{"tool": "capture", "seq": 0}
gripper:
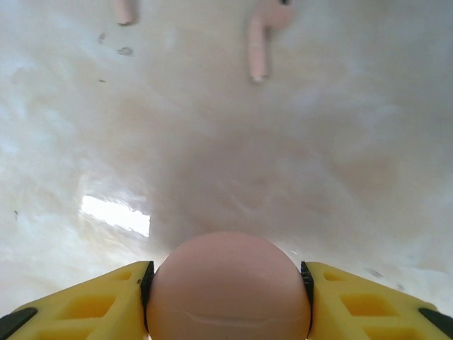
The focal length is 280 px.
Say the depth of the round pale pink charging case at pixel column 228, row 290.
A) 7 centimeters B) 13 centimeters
A) 7 centimeters
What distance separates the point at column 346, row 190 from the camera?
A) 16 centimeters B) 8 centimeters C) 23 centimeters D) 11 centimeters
D) 11 centimeters
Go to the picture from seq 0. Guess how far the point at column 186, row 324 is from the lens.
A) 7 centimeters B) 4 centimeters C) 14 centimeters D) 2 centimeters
A) 7 centimeters
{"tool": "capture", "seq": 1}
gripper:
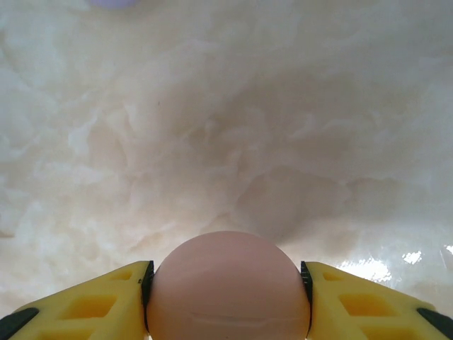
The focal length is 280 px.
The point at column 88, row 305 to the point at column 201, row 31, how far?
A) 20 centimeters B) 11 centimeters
B) 11 centimeters
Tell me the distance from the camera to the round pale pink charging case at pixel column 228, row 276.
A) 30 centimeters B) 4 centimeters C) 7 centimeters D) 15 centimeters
C) 7 centimeters
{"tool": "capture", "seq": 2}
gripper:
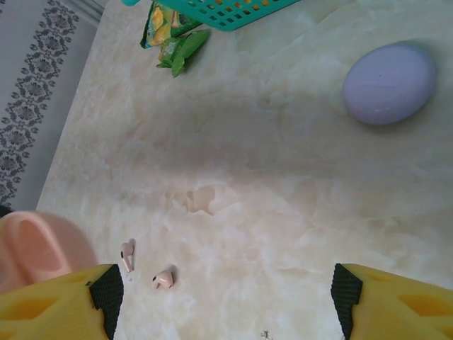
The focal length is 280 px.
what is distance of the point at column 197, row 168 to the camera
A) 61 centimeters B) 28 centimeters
B) 28 centimeters
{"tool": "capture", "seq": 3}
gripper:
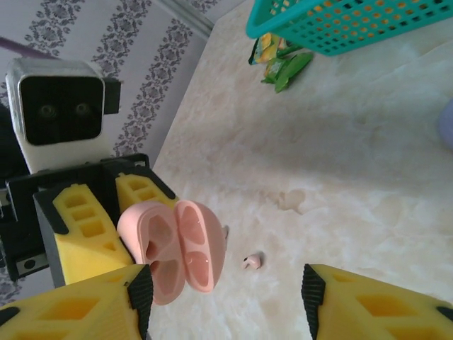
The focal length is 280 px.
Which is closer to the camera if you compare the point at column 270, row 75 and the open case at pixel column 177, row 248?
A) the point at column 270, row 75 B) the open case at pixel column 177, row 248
B) the open case at pixel column 177, row 248
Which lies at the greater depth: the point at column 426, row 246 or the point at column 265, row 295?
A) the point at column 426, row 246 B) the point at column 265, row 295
B) the point at column 265, row 295
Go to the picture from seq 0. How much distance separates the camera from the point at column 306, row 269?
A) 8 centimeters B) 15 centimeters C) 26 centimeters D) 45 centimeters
A) 8 centimeters
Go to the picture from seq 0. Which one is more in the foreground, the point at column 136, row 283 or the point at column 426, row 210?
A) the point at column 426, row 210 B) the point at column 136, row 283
B) the point at column 136, row 283
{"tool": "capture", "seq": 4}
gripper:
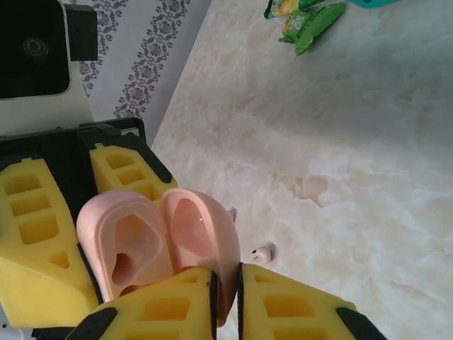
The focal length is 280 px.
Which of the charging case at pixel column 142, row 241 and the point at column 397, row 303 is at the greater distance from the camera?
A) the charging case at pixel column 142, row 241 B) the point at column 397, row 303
B) the point at column 397, row 303
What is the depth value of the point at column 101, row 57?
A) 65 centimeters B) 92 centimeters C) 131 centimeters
A) 65 centimeters
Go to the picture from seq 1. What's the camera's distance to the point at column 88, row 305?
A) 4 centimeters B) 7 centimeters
B) 7 centimeters
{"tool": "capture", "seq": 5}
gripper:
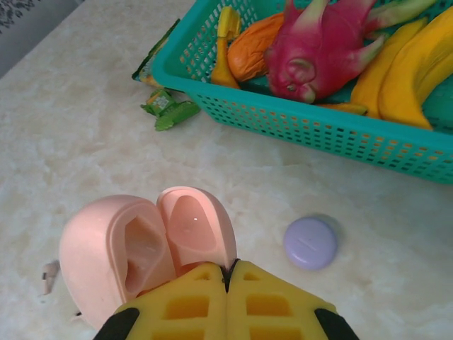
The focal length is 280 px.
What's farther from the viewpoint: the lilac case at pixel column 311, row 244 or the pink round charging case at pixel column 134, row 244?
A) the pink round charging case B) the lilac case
B) the lilac case
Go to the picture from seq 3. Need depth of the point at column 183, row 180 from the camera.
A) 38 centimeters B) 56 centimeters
B) 56 centimeters
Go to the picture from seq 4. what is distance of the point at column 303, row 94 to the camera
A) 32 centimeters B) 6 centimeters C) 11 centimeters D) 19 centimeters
A) 32 centimeters
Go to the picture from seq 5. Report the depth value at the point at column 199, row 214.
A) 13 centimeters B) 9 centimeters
B) 9 centimeters
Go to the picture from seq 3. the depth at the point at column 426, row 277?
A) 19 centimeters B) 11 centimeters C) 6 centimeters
A) 19 centimeters
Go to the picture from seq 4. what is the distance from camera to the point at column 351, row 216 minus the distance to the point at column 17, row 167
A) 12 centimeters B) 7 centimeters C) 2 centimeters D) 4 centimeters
A) 12 centimeters
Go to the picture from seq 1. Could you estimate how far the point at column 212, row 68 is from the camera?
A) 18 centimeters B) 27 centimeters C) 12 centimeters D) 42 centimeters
C) 12 centimeters
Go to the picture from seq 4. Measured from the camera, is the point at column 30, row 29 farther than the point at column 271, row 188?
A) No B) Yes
A) No
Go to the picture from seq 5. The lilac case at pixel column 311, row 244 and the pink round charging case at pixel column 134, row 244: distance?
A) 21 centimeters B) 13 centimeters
A) 21 centimeters
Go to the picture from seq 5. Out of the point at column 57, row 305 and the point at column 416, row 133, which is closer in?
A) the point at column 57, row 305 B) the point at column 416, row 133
B) the point at column 416, row 133
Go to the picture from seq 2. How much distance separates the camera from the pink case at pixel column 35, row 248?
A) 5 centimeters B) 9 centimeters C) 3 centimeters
B) 9 centimeters
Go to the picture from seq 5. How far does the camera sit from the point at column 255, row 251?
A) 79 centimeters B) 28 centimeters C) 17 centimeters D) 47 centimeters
B) 28 centimeters
